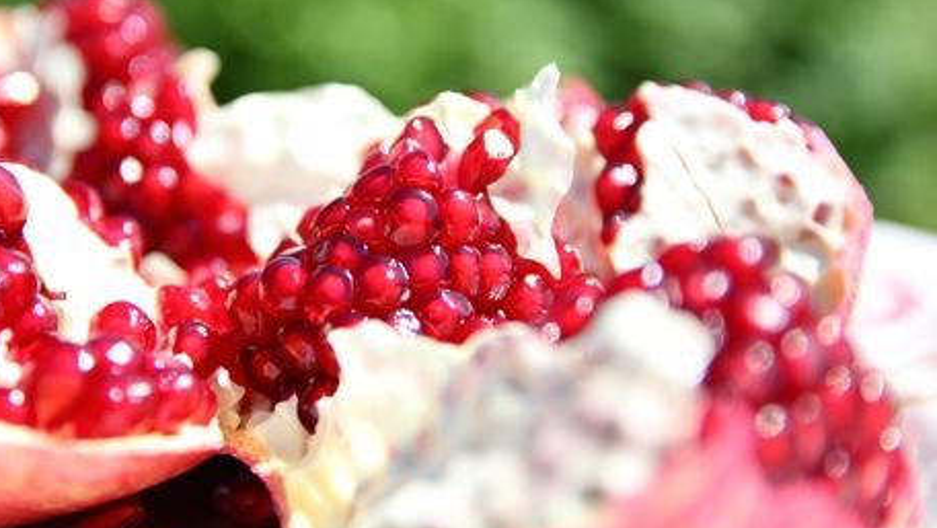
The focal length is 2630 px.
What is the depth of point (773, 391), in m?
0.306
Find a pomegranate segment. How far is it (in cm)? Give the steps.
Position in the image: (395, 264)
Edge pixels: (222, 358), (551, 116)
Size in the image = sqrt((551 - 222)**2 + (358 - 116)**2) = 408 px
Actual size ~ 5.5 cm
Distance = focal length * actual size / size in the image = 2630 * 5.5 / 408 = 35.5 cm
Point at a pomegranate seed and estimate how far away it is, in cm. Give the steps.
Position in the image: (56, 381)
Edge pixels: (40, 426), (70, 344)
Size in the image = sqrt((70 - 40)**2 + (426 - 344)**2) = 87 px
Actual size ~ 1.1 cm
Distance = focal length * actual size / size in the image = 2630 * 1.1 / 87 = 33.3 cm
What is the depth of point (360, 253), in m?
0.350
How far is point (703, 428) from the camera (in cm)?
29.5
